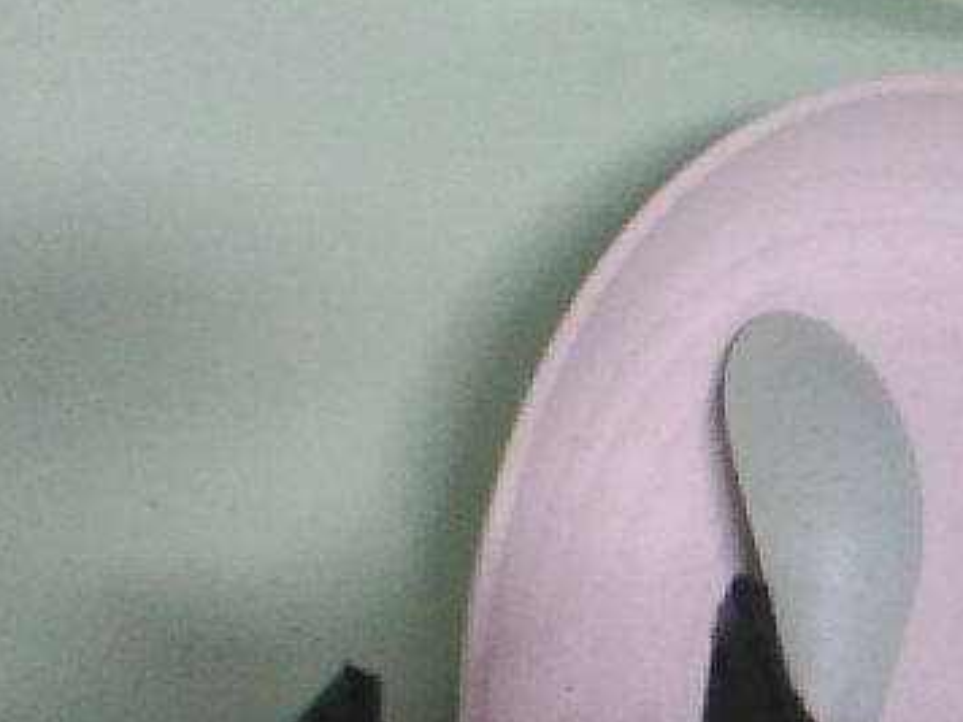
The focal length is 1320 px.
the spoon camera range	20.4 cm
the spoon measured length	6.3 cm
